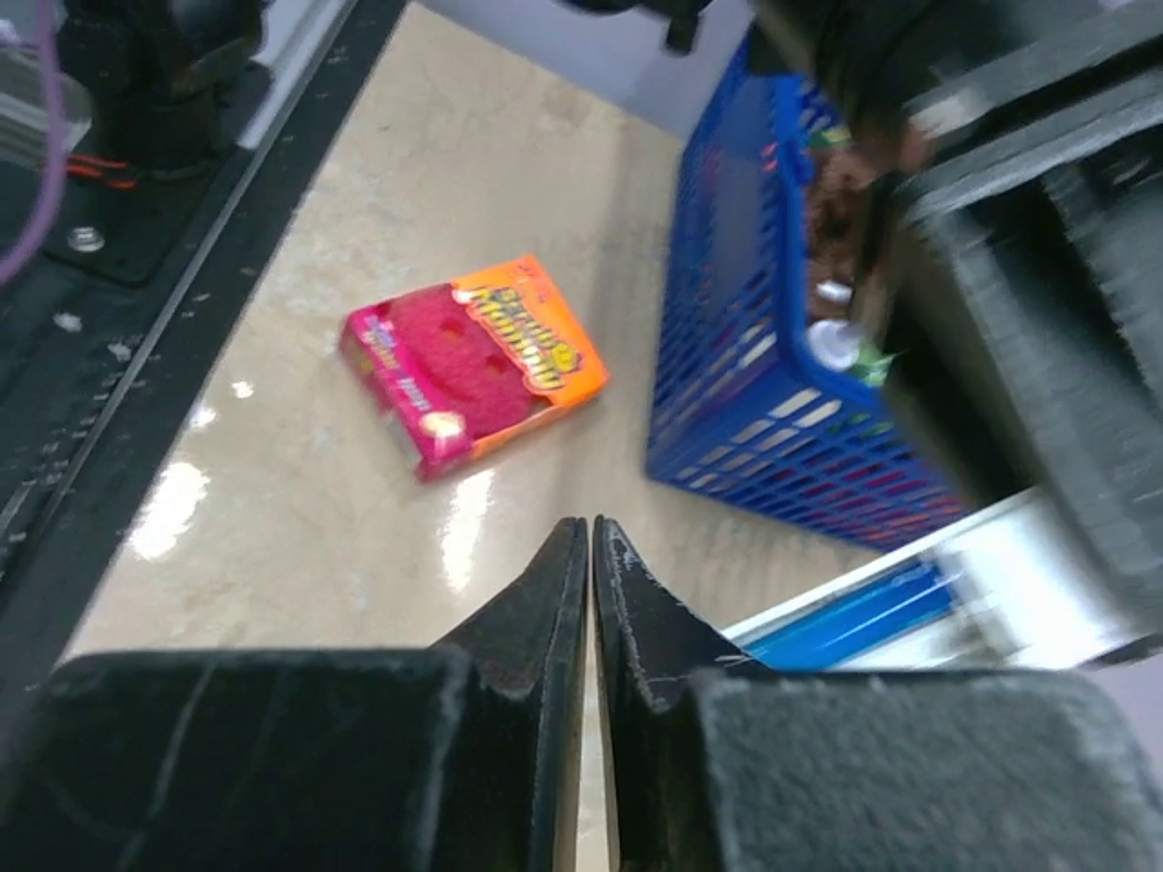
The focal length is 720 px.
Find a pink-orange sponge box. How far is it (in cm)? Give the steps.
Position in the image: (469, 362)
Edges: (378, 404), (568, 307)
Span in the image = √((568 − 378)² + (404 − 307)²) = 213 px
Actual span ≈ 13.8 cm
Distance = focal length × actual span / span in the image = 720 × 13.8 / 213 = 46.6 cm
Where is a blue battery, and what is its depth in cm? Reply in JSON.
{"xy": [911, 598], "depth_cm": 12.5}
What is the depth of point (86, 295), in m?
0.393
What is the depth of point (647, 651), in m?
0.080
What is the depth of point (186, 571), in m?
0.367
